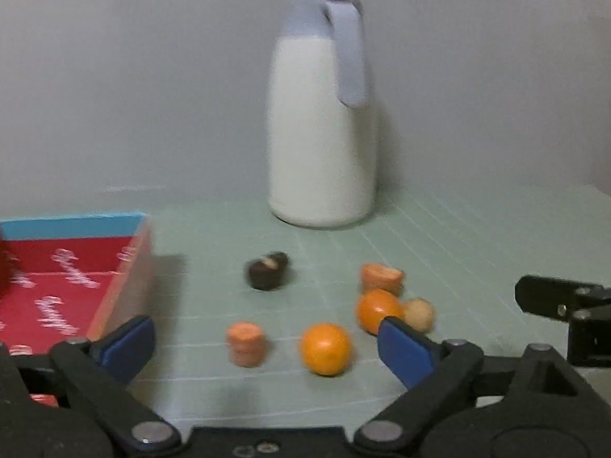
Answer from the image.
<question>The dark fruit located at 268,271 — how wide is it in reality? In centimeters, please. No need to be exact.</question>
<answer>4 cm</answer>
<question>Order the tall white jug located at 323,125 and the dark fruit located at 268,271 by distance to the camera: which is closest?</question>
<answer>the dark fruit</answer>
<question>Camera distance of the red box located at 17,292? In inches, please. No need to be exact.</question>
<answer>12 in</answer>
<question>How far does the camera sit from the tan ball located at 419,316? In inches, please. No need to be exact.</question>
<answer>10 in</answer>
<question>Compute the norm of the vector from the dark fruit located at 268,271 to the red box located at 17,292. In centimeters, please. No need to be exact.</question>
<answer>23 cm</answer>
